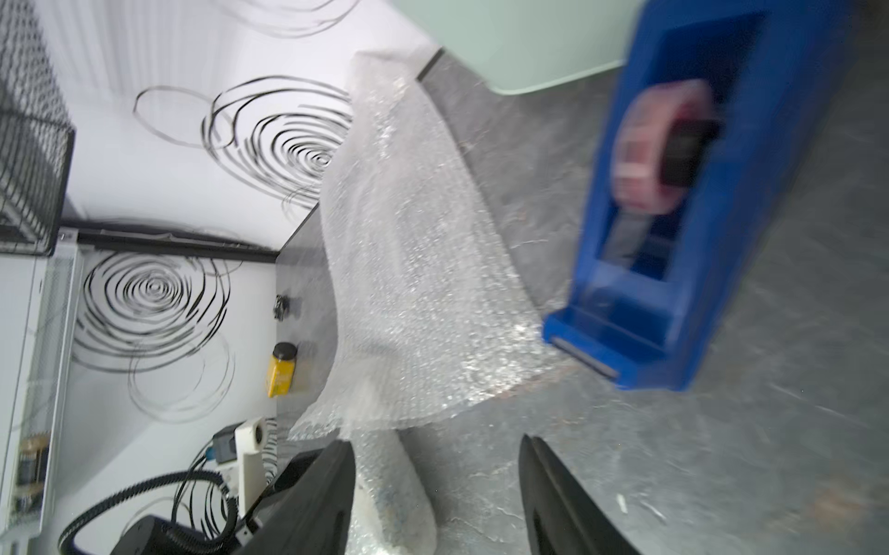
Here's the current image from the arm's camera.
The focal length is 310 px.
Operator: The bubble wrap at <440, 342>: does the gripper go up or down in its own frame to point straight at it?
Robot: down
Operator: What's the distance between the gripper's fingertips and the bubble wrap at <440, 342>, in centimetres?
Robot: 21.8
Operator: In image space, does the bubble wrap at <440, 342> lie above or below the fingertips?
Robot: above
